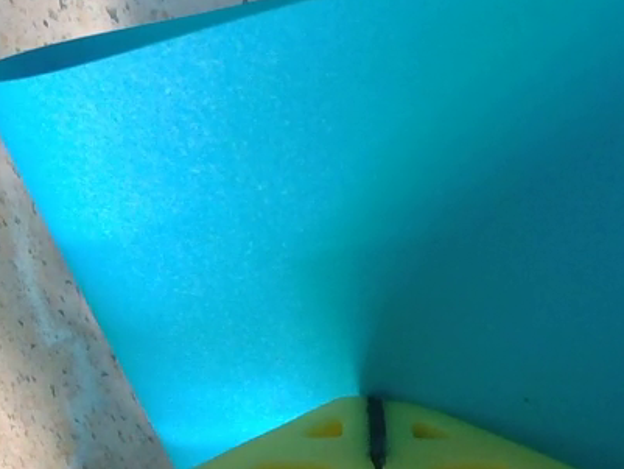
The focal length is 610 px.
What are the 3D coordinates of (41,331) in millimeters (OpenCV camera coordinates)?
(-75, 27, 179)

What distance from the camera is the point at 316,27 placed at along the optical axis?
0.071m

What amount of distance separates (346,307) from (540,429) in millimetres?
30

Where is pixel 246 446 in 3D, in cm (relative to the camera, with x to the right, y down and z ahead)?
(-0.8, 2.6, 7.6)

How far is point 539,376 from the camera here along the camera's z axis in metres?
0.071

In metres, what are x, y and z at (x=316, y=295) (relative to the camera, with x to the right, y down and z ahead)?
(0.001, 0.009, 0.088)

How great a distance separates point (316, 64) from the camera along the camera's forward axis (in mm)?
73

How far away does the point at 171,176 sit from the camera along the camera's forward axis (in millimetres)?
94

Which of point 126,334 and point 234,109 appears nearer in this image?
point 234,109

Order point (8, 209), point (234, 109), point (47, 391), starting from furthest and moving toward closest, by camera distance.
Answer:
point (47, 391)
point (8, 209)
point (234, 109)

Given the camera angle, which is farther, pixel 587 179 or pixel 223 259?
pixel 223 259

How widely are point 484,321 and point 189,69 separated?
52 millimetres

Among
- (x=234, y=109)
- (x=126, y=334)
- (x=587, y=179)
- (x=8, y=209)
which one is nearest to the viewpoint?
(x=587, y=179)

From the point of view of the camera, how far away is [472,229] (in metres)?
0.069

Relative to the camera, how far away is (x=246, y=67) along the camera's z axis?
7.9 centimetres

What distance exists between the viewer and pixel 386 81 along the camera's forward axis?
6.8 cm

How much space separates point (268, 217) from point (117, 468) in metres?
0.118

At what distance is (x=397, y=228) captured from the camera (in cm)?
7.5

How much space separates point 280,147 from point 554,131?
1.40 inches

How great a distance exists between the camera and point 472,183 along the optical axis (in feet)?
0.219

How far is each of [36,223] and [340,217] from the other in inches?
4.22

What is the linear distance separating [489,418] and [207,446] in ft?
0.203

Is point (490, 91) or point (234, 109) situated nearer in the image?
point (490, 91)
